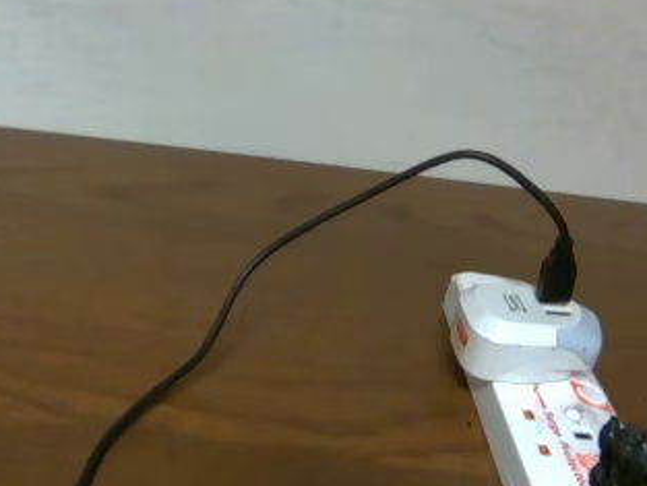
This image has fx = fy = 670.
Along the viewing direction, how far away is the plug seen at (517, 319)? A rough figure will do. Write numbers in words.
Answer:
Thirty-four centimetres
Tell me the distance between the surface at (325, 81) and the plug seen at (517, 319). A rough figure will do. Write numbers in words.
Answer:
Thirty-two centimetres
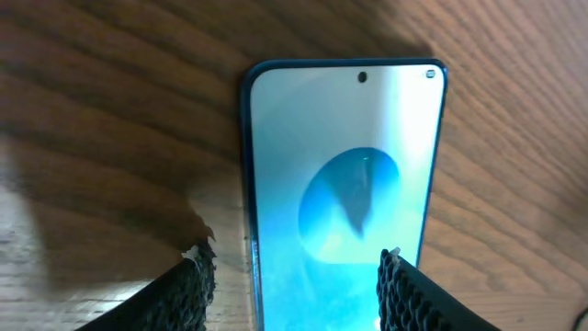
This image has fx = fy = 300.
Along the viewing direction, how far away is the screen seen at (349, 184)? A rough figure will do. Write numbers in words.
Answer:
Ten centimetres
Tell me the distance between the surface at (266, 295) and the screen seen at (349, 184). A rough figure will do. Write numbers in words.
Answer:
Five centimetres
